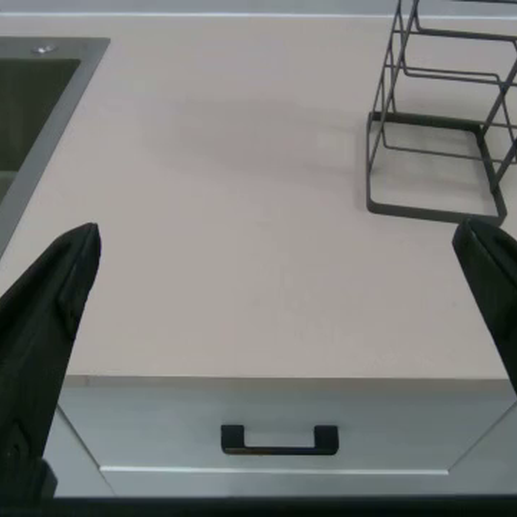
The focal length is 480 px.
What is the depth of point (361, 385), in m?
0.317
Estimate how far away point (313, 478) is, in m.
0.525
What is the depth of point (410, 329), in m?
0.339
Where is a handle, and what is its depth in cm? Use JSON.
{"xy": [230, 431], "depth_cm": 41.2}
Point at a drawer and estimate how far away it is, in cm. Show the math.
Position in the image: (148, 421)
Endpoints: (72, 424), (488, 428)
Span in the image = √((488 - 72)² + (428 - 424)²) = 416 px
True span ≈ 36.3 cm
Depth = focal length × true span / span in the image = 480 × 36.3 / 416 = 41.9 cm
